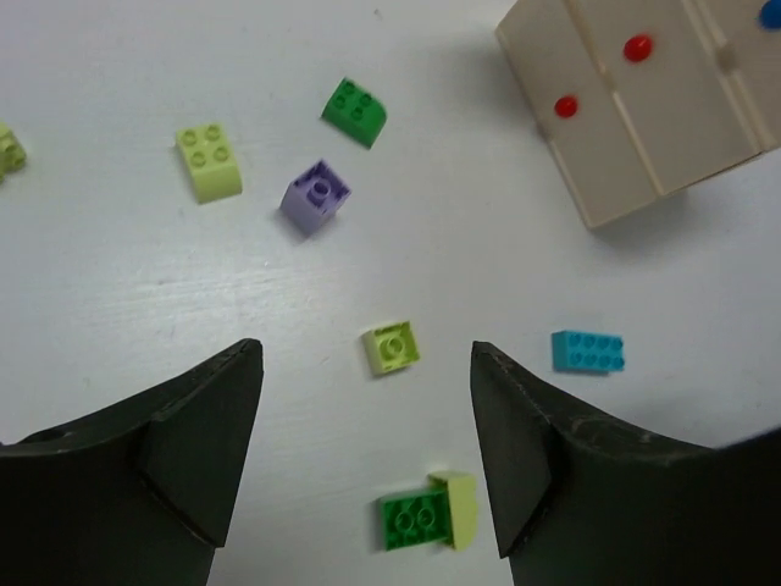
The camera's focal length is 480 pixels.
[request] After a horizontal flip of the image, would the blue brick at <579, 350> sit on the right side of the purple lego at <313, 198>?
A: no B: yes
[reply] A
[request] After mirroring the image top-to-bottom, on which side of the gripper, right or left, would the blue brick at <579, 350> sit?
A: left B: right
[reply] B
